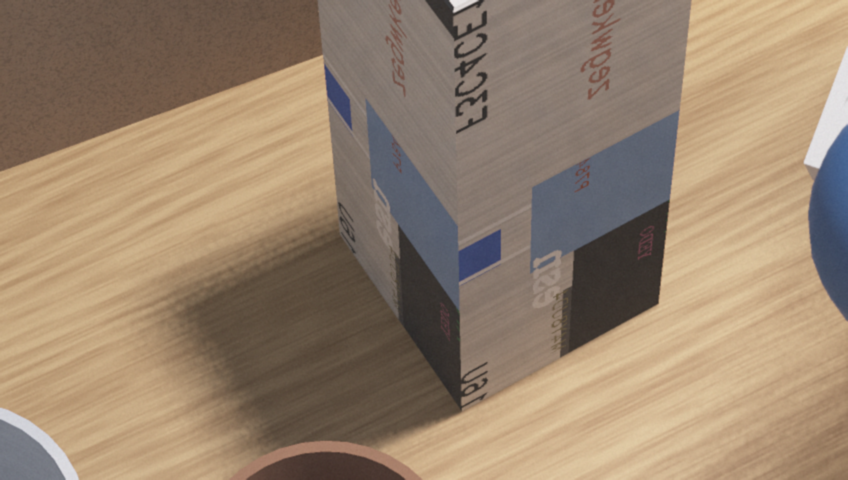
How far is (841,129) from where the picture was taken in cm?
40.0

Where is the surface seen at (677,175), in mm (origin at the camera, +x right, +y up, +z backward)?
(79, 20, -815)

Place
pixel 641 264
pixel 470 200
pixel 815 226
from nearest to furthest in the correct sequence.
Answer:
pixel 815 226, pixel 470 200, pixel 641 264

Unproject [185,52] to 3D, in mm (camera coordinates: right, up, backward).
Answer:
(-74, 58, -810)

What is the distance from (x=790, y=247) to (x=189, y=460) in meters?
0.194

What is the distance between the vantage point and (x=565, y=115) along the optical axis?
669 mm

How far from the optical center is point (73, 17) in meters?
0.773

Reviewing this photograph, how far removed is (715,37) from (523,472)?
167 mm

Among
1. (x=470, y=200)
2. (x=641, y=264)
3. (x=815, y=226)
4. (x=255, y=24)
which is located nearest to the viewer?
(x=815, y=226)

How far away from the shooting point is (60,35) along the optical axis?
0.778m

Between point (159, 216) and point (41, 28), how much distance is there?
0.074 metres

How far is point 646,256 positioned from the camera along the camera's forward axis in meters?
0.760

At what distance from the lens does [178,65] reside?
0.814 m

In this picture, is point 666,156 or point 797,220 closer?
point 666,156

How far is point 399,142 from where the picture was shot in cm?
69.6

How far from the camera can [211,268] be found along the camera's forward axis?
31.53 inches

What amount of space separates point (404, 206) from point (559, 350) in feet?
0.272

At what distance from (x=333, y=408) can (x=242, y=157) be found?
0.308 feet

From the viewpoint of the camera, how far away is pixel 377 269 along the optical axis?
0.783m

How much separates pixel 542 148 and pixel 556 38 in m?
0.046

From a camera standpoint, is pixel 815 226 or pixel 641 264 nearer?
pixel 815 226

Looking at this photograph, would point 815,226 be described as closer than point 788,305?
Yes

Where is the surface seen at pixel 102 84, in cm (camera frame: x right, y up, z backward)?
(-9.9, 4.8, -80.6)
